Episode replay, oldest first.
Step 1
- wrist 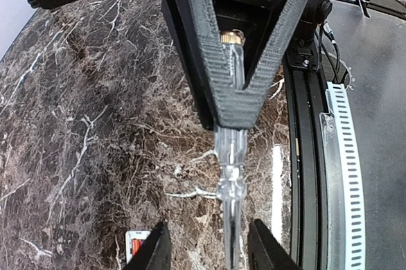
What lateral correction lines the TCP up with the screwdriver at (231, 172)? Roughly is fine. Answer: Right 1 cm.
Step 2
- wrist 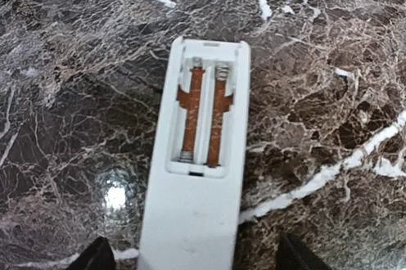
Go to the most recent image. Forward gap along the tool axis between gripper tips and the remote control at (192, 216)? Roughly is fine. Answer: About 1 cm.
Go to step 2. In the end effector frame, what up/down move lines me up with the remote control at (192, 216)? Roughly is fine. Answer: Up 1 cm.
